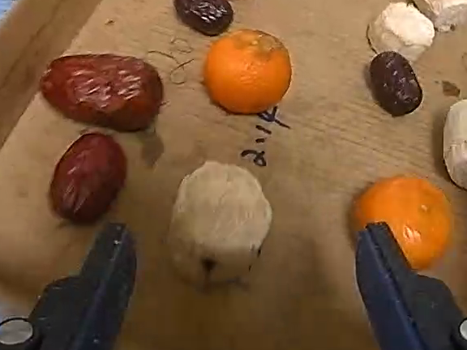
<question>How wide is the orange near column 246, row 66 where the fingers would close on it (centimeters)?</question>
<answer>3.2 cm</answer>
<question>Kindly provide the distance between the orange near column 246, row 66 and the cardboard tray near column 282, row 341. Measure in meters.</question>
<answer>0.093 m</answer>
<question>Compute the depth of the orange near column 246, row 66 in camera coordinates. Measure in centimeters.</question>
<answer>17.4 cm</answer>
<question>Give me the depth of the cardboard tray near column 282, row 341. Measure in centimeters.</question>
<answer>14.3 cm</answer>
